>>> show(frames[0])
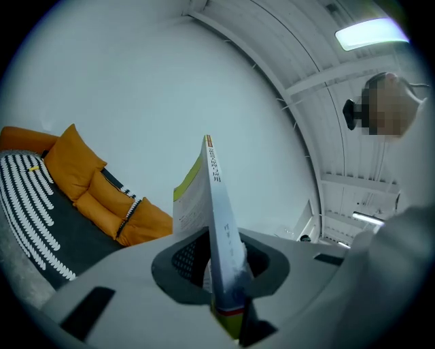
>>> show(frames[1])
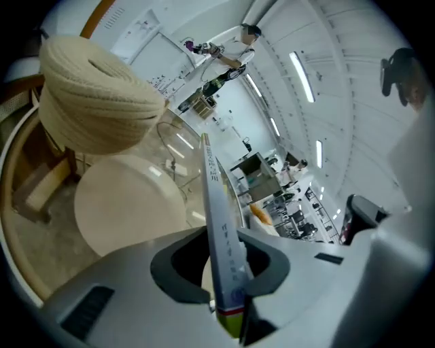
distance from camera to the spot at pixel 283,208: 154.9 in.
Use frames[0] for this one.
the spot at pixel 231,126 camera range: 38.3 in.
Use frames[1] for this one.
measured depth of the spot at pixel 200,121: 111.5 in.
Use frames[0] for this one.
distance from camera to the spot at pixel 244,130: 41.0 in.
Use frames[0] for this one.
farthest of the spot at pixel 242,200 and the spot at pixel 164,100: The spot at pixel 242,200.
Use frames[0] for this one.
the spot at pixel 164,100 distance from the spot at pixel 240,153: 34.7 in.
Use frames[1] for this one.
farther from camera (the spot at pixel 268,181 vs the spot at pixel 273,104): The spot at pixel 273,104.
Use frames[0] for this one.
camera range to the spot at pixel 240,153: 41.3 in.
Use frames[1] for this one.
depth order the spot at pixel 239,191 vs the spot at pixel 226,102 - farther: The spot at pixel 226,102.
